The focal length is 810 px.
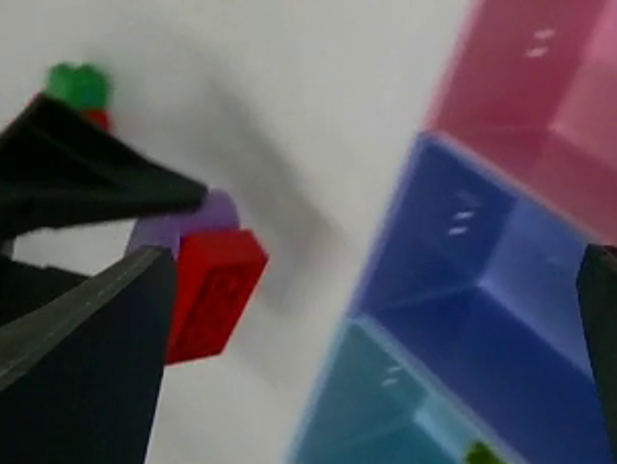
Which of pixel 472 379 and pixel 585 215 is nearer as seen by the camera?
pixel 585 215

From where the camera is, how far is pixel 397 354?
28.2 centimetres

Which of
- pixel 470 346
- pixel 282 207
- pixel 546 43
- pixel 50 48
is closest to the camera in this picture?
pixel 546 43

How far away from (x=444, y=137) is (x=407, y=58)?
11.1 centimetres

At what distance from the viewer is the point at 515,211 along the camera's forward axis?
32.1cm

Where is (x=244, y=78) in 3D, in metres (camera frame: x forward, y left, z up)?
(0.447, 0.035, 0.085)

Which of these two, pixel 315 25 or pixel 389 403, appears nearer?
pixel 389 403

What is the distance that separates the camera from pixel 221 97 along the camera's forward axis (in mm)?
462

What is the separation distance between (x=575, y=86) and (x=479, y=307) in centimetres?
9.6

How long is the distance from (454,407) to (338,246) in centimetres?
14.9

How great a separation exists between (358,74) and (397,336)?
0.481 feet

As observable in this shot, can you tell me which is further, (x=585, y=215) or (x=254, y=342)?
(x=254, y=342)

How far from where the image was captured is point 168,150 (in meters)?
0.51

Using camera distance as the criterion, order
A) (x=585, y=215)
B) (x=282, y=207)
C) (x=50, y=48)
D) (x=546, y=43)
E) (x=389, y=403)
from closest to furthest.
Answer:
(x=585, y=215)
(x=546, y=43)
(x=389, y=403)
(x=282, y=207)
(x=50, y=48)

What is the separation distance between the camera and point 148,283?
0.450 feet

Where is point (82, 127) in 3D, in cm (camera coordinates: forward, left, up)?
(35.1, 9.6, 4.5)

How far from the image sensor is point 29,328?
108 millimetres

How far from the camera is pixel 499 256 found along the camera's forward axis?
32.9 centimetres

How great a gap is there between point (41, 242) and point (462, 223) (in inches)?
16.99

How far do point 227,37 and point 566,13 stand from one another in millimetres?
234

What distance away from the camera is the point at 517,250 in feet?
1.06

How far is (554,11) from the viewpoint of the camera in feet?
0.87

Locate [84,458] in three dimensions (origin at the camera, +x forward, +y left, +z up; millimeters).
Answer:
(111, 29, -29)
